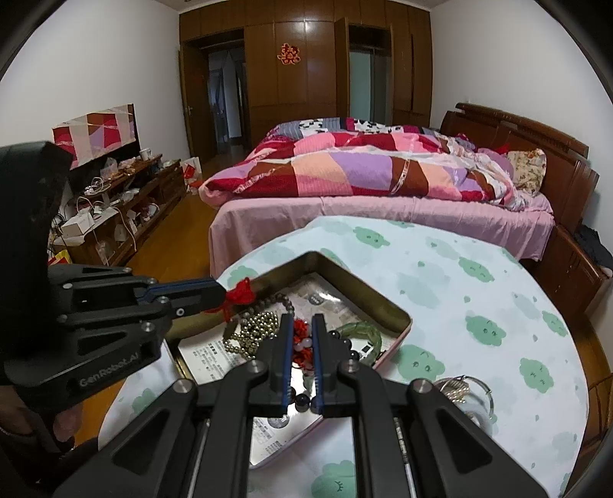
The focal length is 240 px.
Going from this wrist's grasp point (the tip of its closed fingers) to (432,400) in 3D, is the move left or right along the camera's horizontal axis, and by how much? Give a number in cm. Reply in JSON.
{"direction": "right", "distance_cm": 4.1}

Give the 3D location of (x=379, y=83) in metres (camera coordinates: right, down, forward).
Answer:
(1.207, -2.663, 2.617)

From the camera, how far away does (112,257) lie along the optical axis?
116.5 centimetres

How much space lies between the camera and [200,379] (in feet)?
0.607

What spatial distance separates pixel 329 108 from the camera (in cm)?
268.2

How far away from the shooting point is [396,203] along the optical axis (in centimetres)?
83.8

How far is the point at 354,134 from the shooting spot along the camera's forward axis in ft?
3.580

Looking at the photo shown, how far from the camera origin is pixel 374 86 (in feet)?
9.354

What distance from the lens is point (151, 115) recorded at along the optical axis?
69.93 inches

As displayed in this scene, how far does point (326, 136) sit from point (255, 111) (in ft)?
7.494

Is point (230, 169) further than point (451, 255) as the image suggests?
Yes

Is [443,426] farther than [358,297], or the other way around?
[358,297]

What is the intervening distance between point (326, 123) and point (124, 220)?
175.7cm

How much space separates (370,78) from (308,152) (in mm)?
3308

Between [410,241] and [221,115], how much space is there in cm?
477.8

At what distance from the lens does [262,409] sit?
0.215 feet

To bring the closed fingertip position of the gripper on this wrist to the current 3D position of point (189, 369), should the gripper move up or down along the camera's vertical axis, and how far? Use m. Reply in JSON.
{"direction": "down", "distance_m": 0.065}

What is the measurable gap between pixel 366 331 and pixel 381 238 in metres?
0.190

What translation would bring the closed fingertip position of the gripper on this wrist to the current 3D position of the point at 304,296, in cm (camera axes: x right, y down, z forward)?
(0.5, 0.6, 15.2)

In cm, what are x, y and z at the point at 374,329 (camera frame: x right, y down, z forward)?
(7.6, 6.9, 22.2)

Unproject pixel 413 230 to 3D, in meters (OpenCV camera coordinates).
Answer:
(0.208, -0.057, 0.390)

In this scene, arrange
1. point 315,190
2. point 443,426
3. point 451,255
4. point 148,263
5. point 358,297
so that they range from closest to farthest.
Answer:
1. point 443,426
2. point 358,297
3. point 451,255
4. point 315,190
5. point 148,263

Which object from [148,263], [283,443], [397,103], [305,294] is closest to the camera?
[283,443]

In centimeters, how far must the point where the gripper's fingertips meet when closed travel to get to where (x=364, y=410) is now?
7.5

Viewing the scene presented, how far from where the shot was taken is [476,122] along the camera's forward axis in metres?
1.510

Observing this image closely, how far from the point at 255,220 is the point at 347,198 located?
35.2 cm

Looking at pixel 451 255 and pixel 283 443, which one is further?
pixel 451 255
